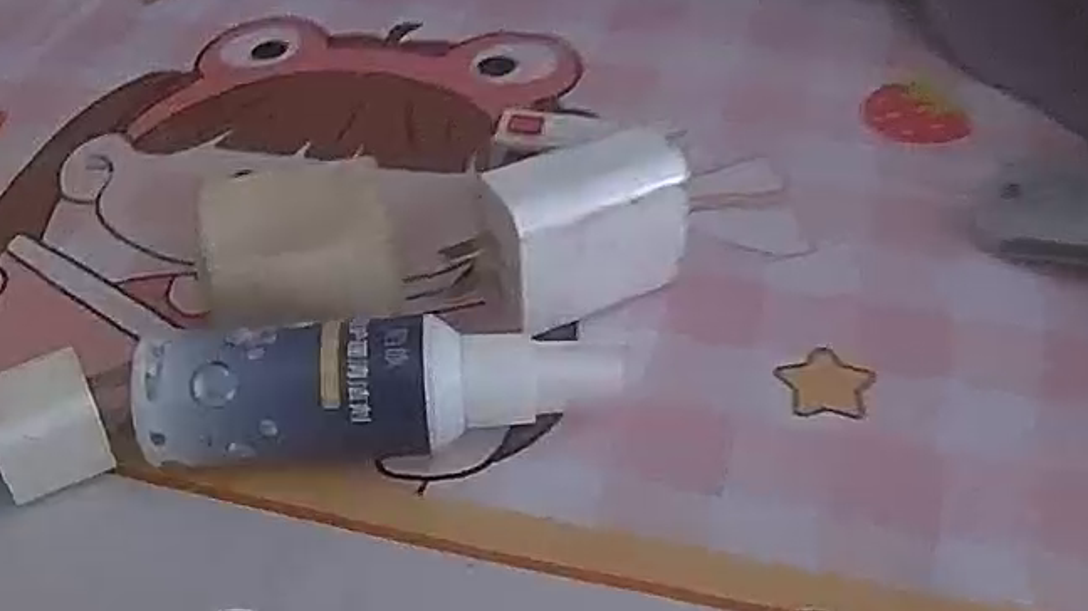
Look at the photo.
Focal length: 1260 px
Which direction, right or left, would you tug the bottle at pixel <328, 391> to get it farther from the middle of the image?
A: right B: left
B

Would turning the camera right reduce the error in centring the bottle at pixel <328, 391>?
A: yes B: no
B

